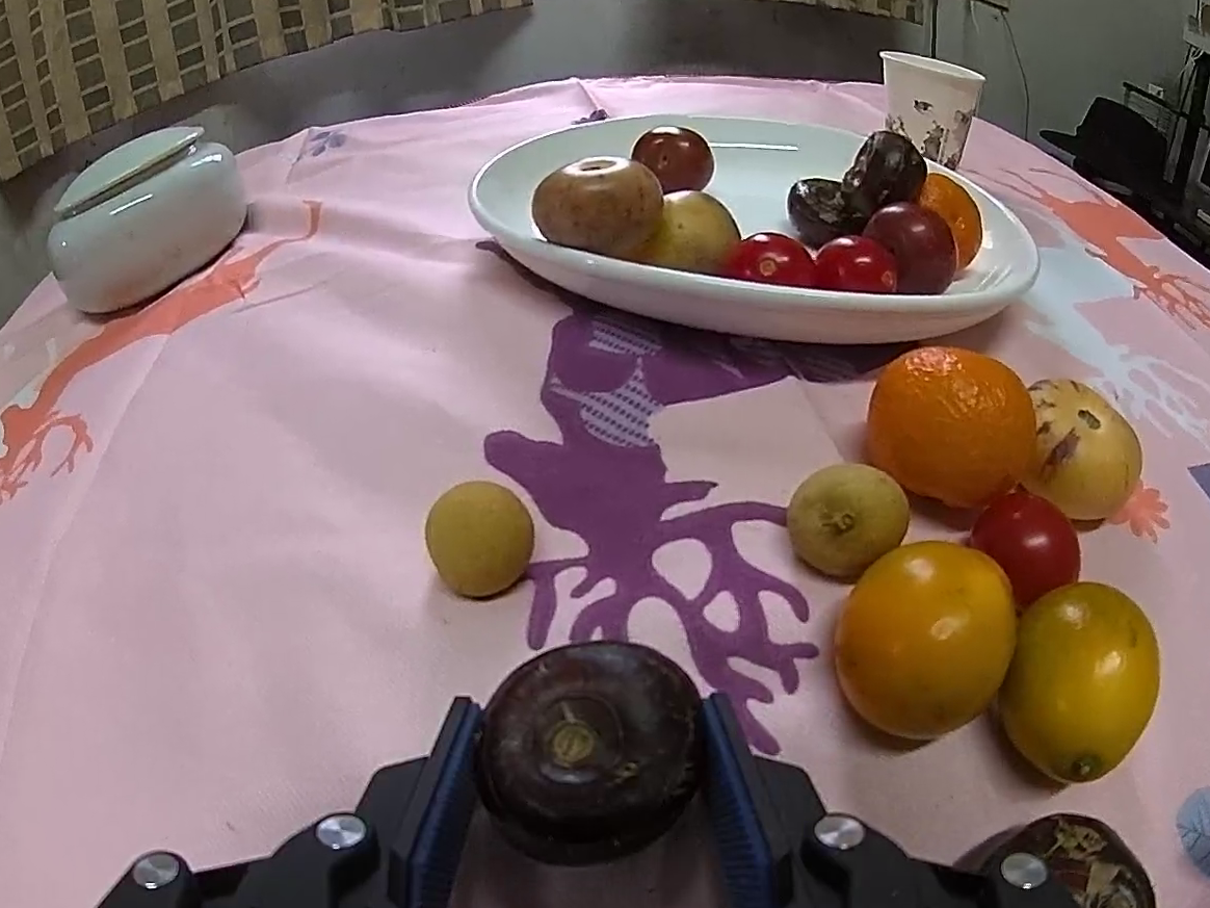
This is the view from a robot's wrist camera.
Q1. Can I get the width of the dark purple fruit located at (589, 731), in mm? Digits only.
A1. 38

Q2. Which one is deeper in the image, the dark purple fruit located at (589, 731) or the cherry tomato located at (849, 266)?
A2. cherry tomato

